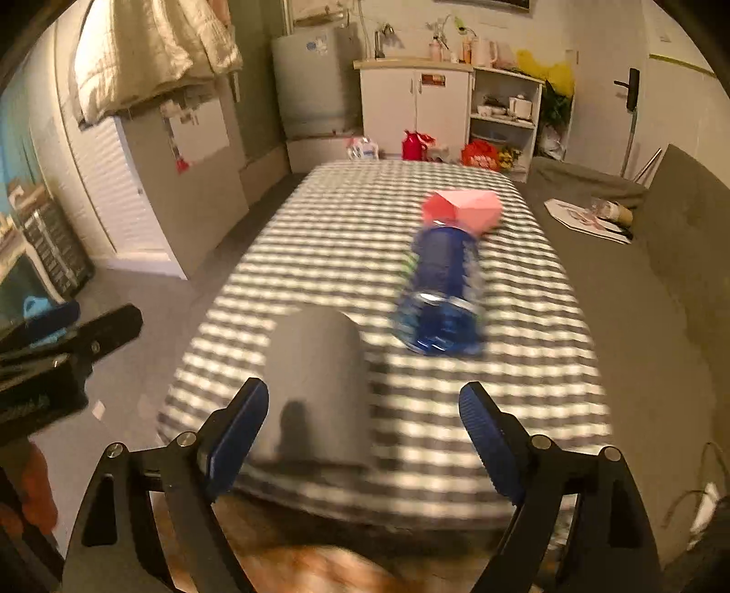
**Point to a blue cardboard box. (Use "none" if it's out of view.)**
none

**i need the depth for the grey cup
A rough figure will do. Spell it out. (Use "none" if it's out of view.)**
one hundred forty-one millimetres

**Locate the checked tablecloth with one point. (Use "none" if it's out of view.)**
(365, 237)

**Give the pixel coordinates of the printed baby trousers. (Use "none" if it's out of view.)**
none

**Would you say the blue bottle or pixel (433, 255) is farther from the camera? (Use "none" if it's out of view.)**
pixel (433, 255)

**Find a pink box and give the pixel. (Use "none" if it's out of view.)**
(461, 210)

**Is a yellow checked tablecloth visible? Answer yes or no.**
no

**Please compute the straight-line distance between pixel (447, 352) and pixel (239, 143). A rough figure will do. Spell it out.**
one thousand six hundred eighty-one millimetres

